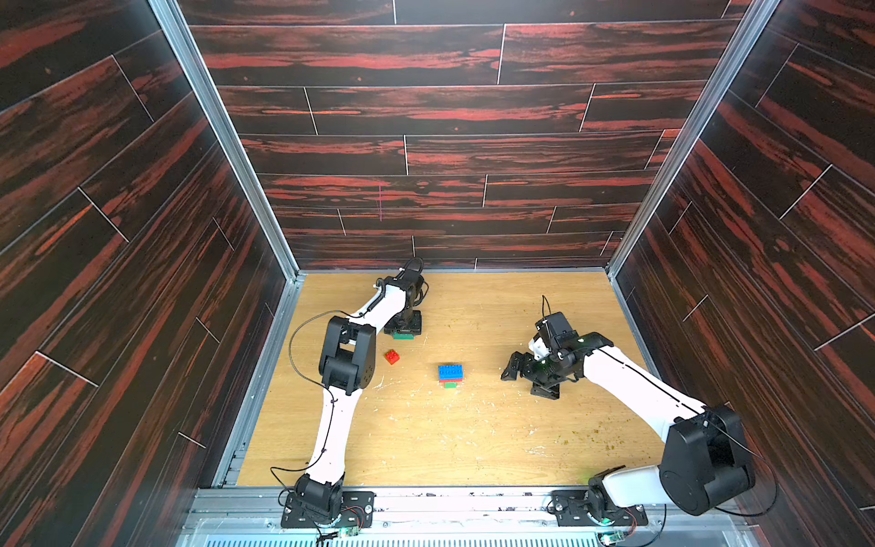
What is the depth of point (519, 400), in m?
0.918
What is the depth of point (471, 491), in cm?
78.5
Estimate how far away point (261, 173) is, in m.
0.960
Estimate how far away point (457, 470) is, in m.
0.808
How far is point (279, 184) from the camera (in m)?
0.983
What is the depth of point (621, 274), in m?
1.230
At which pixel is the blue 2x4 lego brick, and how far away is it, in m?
(446, 372), 0.890 m
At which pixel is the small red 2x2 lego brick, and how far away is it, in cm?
(390, 355), 98.5 cm
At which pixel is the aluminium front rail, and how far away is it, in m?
(214, 518), 0.742 m
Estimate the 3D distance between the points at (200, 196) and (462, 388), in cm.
81.3
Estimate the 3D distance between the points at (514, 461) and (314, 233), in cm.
92.5
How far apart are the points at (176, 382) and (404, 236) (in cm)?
72.5
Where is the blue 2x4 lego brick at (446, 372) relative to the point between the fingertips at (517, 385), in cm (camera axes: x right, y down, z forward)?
-17.7, -2.6, 4.0
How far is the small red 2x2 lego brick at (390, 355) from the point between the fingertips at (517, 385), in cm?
37.0
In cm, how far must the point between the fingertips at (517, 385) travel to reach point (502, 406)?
9.5
